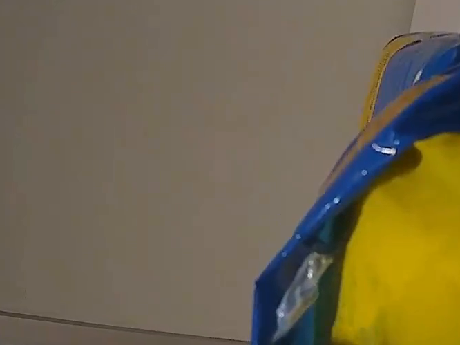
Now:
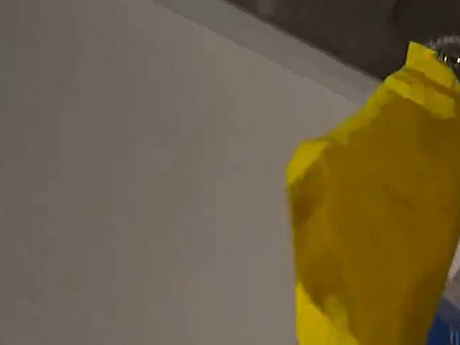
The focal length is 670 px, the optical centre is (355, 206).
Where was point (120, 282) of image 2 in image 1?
[149, 208]
